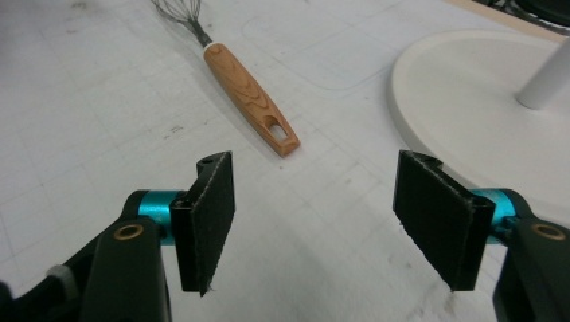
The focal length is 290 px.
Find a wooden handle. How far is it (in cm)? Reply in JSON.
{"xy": [246, 93], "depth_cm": 21.2}
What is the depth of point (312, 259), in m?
0.16
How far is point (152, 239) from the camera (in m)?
0.06
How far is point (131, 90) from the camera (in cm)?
23.9
